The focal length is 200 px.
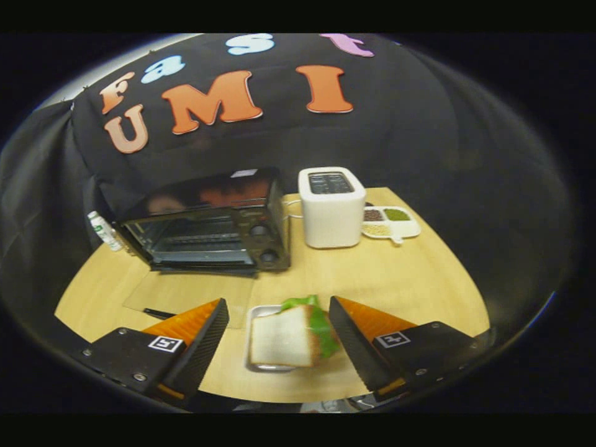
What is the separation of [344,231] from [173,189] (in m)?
0.40

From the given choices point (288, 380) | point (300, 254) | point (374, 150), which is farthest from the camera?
point (374, 150)

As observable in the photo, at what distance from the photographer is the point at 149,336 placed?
6.4 centimetres

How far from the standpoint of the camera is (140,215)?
0.31m

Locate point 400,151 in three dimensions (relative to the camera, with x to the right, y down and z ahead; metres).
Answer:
(0.374, -0.297, 0.629)

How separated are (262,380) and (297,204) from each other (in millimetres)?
532

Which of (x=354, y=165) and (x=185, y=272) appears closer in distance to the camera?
(x=185, y=272)

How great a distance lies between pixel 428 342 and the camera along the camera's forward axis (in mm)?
65

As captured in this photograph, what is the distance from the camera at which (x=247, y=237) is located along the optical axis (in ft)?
1.03

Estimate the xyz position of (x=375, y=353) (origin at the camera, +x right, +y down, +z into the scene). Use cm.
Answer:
(3.7, 6.6, 6.9)

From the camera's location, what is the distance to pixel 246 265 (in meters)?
0.38

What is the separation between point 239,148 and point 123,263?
61.6 centimetres

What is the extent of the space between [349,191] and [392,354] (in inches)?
13.89

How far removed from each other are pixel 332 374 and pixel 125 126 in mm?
1090

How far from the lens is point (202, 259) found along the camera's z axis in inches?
16.83

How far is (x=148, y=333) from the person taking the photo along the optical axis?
73 mm

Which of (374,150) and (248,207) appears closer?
(248,207)

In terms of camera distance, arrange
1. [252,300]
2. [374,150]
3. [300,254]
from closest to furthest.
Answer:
[252,300] → [300,254] → [374,150]

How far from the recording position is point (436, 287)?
0.30 m

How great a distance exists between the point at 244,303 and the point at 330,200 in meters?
0.27

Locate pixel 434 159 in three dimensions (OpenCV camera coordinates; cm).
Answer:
(54.6, -29.2, 63.0)

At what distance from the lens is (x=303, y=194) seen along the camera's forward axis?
377mm

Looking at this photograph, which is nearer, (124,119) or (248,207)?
(248,207)
